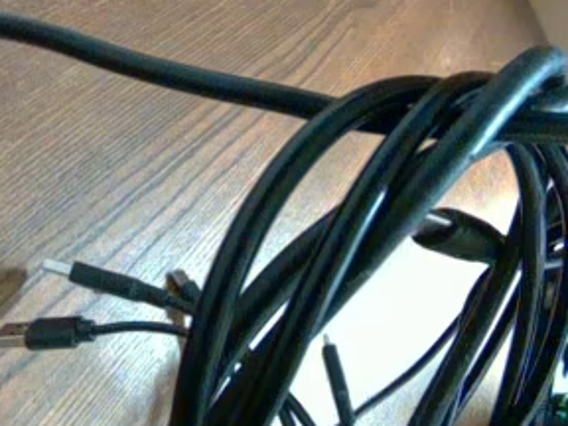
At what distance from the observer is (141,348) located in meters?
0.267

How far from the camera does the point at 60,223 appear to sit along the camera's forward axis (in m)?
0.251

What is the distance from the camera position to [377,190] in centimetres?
8.0

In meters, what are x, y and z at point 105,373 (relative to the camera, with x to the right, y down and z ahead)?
(-0.072, 0.065, 0.250)

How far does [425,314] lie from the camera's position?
0.460m

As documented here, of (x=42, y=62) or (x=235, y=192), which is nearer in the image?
(x=42, y=62)

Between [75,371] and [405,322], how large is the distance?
25.4 centimetres

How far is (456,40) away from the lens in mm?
638

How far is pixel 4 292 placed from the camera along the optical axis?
0.739 ft

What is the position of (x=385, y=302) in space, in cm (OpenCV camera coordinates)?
(6.4, 5.9, 42.5)

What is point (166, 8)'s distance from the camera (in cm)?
33.4

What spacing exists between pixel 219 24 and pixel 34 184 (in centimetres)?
16.4

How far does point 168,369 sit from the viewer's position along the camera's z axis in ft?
0.904

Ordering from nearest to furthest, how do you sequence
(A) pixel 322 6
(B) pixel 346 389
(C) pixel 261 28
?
1. (B) pixel 346 389
2. (C) pixel 261 28
3. (A) pixel 322 6

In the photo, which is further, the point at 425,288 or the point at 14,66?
the point at 425,288

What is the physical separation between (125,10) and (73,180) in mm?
99

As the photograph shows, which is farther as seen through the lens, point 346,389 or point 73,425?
point 346,389

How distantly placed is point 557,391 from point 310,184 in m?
0.288

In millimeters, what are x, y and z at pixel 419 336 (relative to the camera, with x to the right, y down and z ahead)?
(90, 84, 446)

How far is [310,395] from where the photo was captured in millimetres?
342

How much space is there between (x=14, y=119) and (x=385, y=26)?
35.5 centimetres

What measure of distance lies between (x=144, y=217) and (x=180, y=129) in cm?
5.6

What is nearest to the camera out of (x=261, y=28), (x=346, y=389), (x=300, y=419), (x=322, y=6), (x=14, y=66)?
(x=14, y=66)
